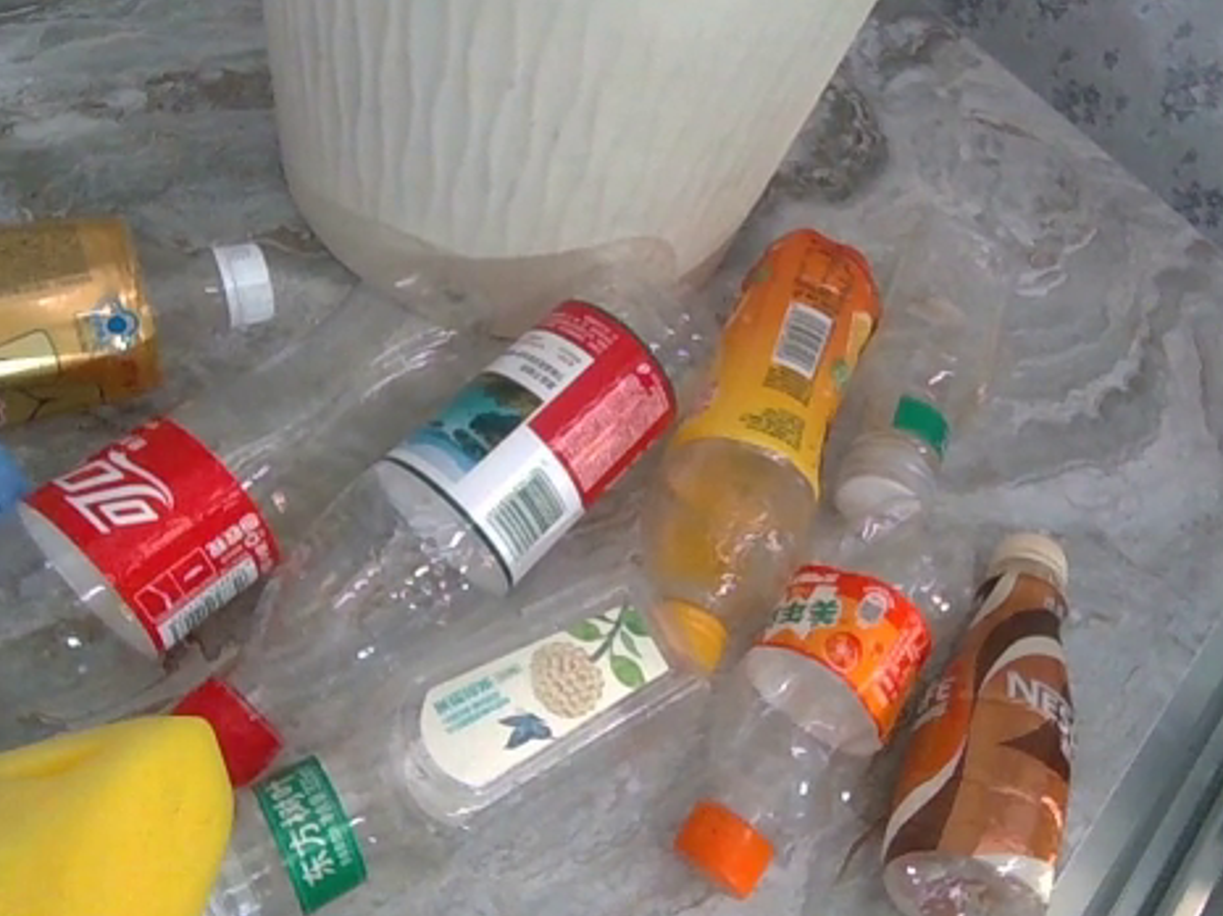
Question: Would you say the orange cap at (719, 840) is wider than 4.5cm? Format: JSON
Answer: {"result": false}

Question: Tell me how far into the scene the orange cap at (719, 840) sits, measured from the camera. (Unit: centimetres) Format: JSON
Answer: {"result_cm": 33.2}

